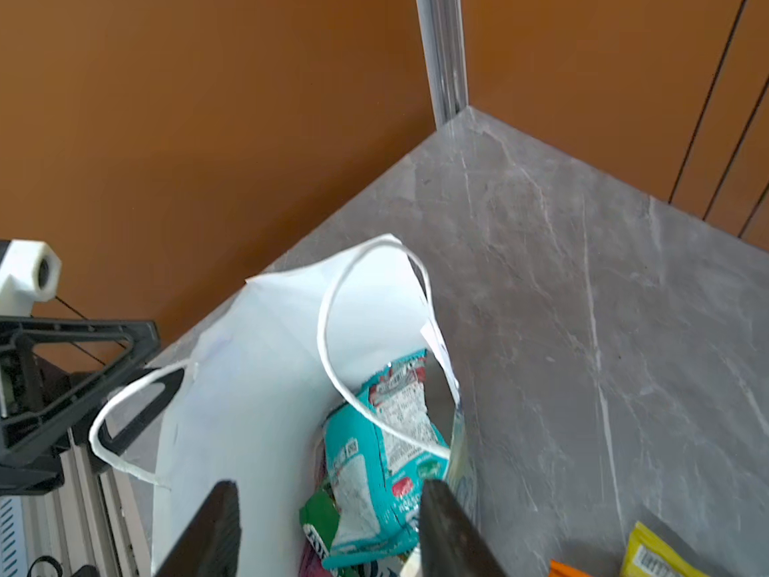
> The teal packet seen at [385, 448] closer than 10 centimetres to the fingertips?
Nope.
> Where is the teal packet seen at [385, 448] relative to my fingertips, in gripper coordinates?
Right: 4.7 centimetres; down: 22.5 centimetres; forward: 21.0 centimetres.
